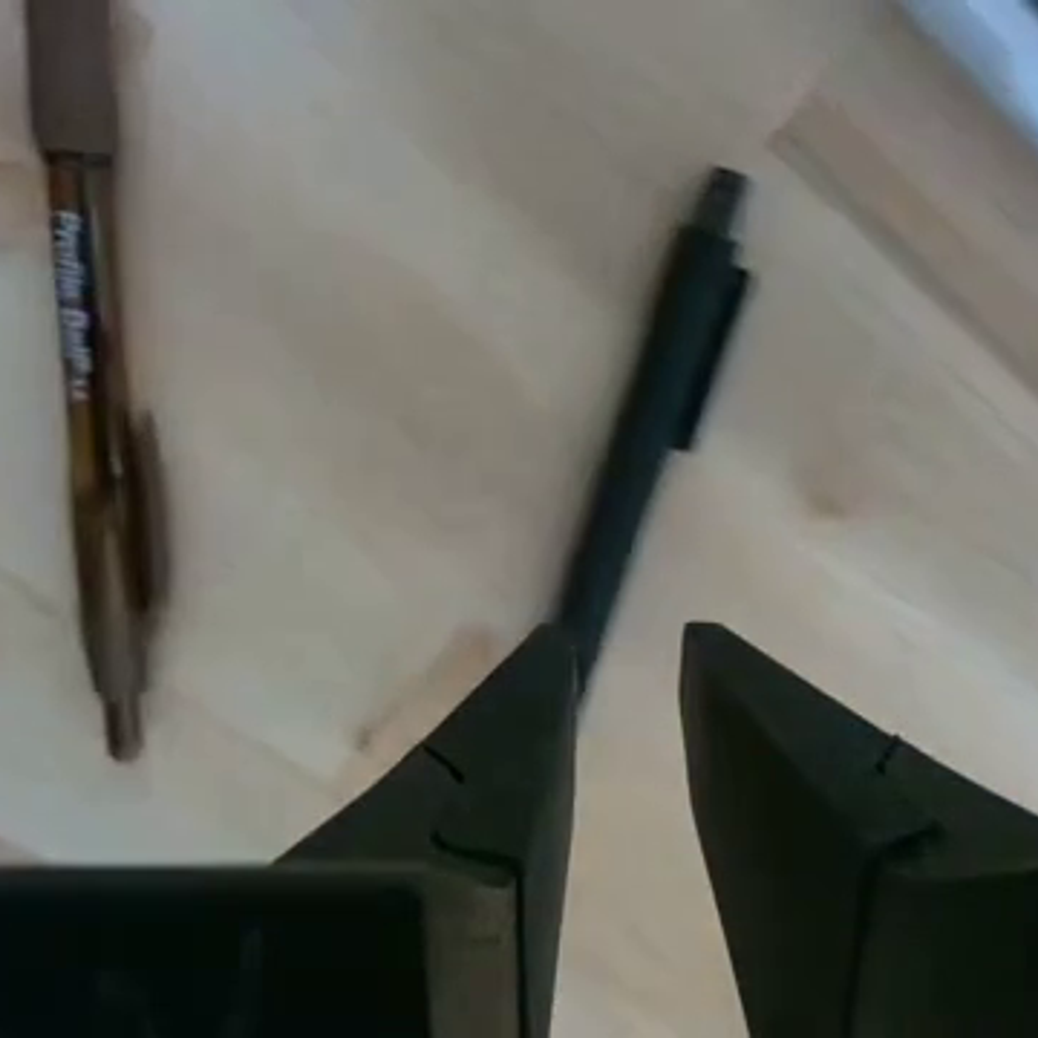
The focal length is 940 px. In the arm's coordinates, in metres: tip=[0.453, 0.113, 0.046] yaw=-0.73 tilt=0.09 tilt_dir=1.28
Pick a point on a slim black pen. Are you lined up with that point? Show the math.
Slim black pen: pixel (647, 405)
Going straight down, the gripper lands at: (635, 554)
Offset right in the image ≈ 0.001 m
Offset up in the image ≈ 0.025 m
Image right, in the arm's axes = (cos(yaw), sin(yaw)) = (cos(-0.73), sin(-0.73)) = (0.745, -0.667)
Image up, in the arm's axes = (-sin(yaw), cos(yaw)) = (0.667, 0.745)
Move = offset right × image right + offset up × image up = 0.001 × (0.745, -0.667) + 0.025 × (0.667, 0.745) = (0.017, 0.018) m
Goal = tip + move = (0.453, 0.113) + (0.017, 0.018) = (0.470, 0.131) m
Distance to move = √(0.017² + 0.018²) = 0.025 m
Lined up (within 0.02 m)? 0.025 ≥ 0.02, so no
